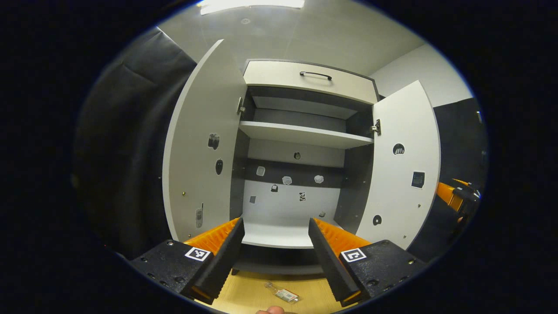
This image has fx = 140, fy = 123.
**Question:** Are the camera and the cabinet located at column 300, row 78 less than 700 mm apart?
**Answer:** Yes

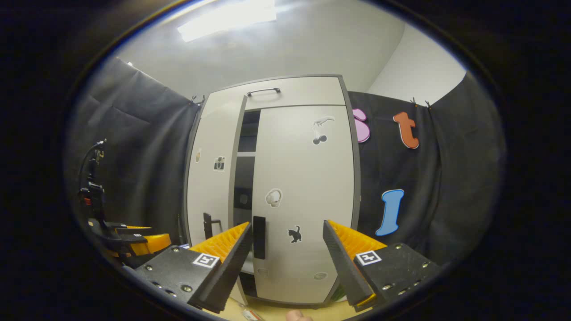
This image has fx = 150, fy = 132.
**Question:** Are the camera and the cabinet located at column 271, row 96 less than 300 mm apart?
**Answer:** No

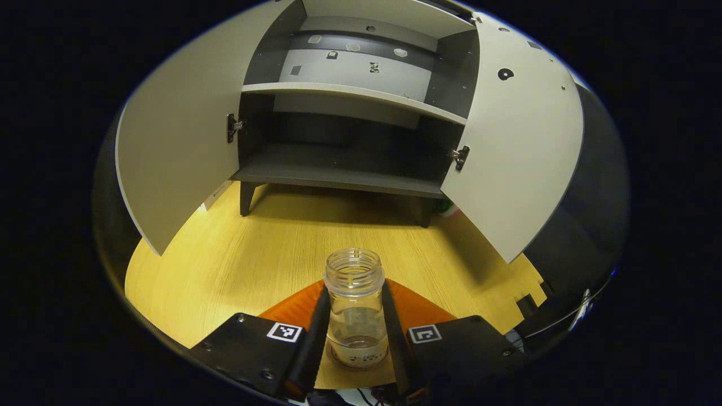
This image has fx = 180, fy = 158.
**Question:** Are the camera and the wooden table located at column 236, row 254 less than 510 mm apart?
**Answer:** Yes

